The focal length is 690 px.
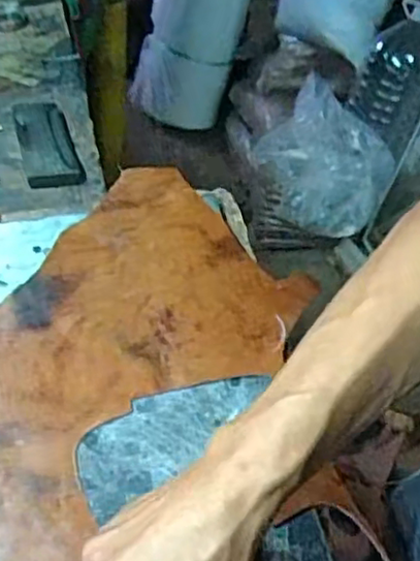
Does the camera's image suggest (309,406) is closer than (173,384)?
Yes

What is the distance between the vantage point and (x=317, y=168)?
173.8 centimetres

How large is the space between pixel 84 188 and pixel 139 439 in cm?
31.4

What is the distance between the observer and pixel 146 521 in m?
0.348

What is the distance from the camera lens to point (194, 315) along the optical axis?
536 mm

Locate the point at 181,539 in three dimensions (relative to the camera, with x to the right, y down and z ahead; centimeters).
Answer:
(-1.4, 12.3, 33.1)

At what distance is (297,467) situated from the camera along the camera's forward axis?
341 millimetres

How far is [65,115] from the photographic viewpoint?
0.792 metres

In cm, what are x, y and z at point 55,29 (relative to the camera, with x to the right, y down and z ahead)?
(-21.8, -35.4, 97.5)

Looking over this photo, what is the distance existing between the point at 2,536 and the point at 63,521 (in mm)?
36

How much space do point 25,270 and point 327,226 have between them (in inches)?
51.44

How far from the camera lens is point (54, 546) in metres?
0.418

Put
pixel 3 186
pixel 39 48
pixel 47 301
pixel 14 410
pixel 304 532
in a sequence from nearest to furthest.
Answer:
pixel 304 532 → pixel 14 410 → pixel 47 301 → pixel 3 186 → pixel 39 48

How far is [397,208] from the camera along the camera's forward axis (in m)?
1.859

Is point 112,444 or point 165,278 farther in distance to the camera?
point 165,278

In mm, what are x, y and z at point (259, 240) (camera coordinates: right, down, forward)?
(139, -113, 1935)

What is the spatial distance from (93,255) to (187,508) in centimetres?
28.1

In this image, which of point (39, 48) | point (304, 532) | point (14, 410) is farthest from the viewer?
point (39, 48)

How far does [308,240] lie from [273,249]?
107mm

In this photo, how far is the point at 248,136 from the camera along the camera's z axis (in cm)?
201.4

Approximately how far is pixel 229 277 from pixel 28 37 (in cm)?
58.1

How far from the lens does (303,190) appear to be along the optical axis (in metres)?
1.724

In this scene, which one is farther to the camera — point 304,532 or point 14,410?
point 14,410
